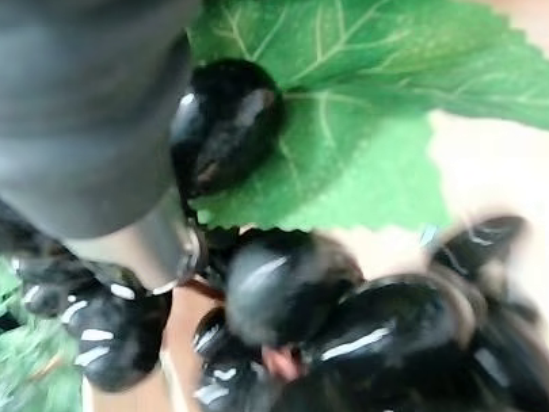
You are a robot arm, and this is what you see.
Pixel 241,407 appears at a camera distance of 11.3 cm.
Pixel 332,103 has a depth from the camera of 11.3 cm.
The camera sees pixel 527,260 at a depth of 26.6 cm.
